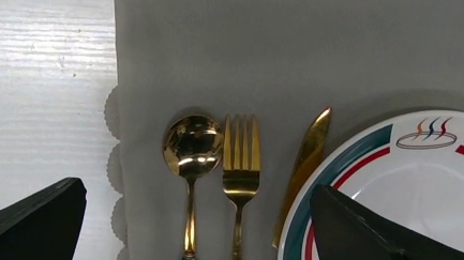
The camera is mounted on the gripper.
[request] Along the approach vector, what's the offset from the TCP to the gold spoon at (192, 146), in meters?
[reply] 0.082 m
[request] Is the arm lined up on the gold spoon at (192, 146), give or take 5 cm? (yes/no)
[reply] No
